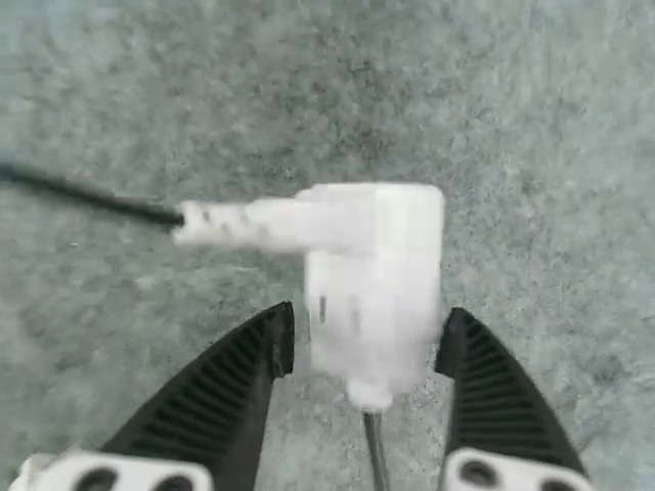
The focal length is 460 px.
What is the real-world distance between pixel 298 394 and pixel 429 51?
0.125m

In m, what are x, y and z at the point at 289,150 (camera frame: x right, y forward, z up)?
(-0.011, 0.152, 0.029)

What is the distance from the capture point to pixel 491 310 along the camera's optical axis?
170 millimetres

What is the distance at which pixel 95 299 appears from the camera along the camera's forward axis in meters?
0.151

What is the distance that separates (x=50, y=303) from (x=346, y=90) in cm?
11.8

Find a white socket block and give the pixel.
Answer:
[374, 257]

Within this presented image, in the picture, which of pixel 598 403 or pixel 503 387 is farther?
pixel 598 403

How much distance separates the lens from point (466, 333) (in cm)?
12.0

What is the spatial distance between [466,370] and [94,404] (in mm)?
122

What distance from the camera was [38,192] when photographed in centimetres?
14.4

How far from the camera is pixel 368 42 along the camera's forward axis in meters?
0.152

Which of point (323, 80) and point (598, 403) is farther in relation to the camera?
point (598, 403)

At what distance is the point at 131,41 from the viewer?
0.142 metres

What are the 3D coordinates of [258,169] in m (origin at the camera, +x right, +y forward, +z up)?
(-0.021, 0.152, 0.023)

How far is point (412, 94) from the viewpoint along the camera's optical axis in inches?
6.15

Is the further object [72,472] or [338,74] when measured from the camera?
[338,74]

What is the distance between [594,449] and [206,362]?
165mm

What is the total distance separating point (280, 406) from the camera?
16.4cm
